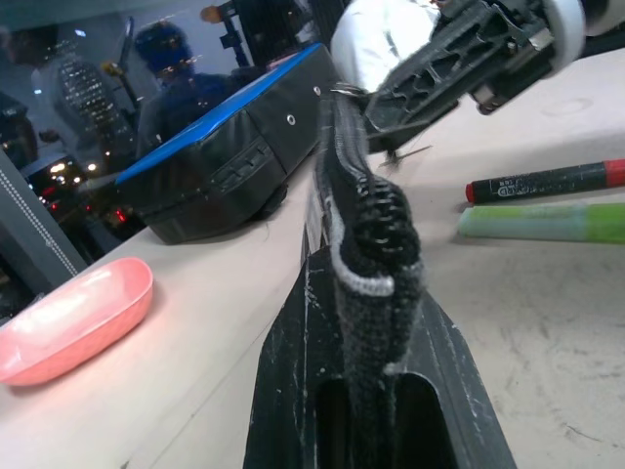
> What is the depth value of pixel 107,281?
43.3 centimeters
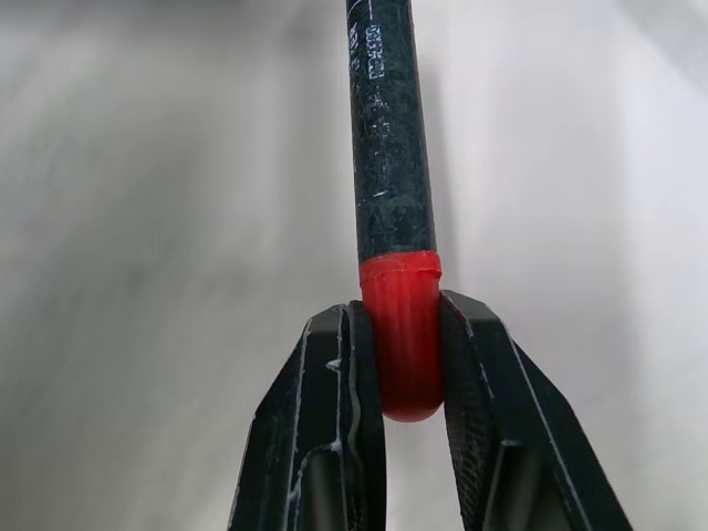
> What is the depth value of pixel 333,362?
7.1 centimeters
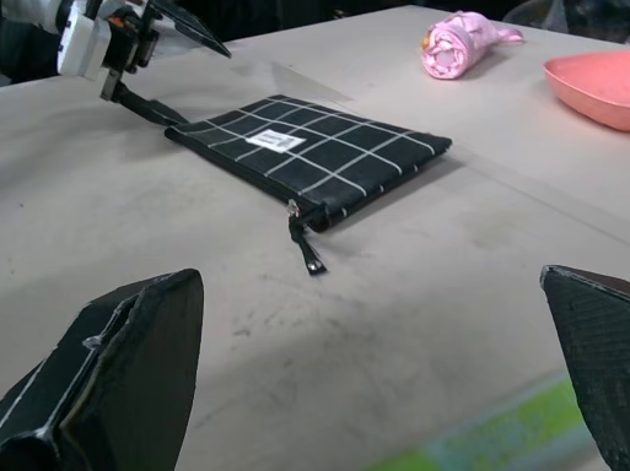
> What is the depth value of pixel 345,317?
24.0 centimeters
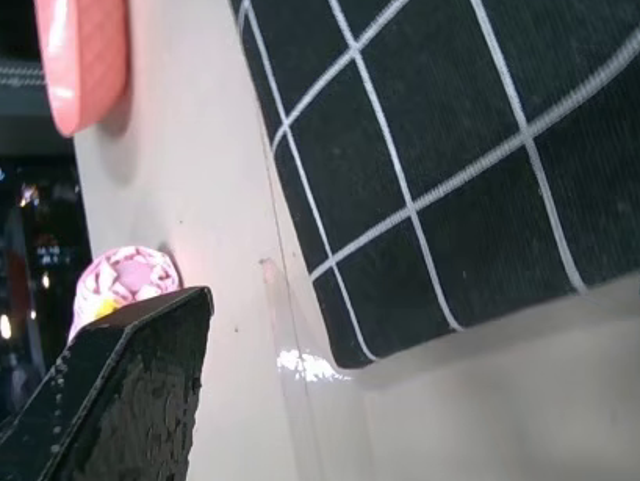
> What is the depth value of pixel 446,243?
12.7 centimeters
